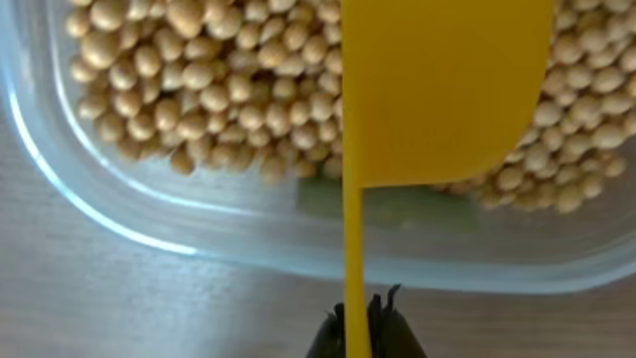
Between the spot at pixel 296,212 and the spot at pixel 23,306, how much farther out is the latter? 0.115 m
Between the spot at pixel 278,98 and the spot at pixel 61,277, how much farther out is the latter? 0.108 m
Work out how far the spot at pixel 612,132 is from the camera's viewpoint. 0.141 m
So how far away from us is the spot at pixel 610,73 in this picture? 0.135 m
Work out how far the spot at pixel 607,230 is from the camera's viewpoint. 0.140 m
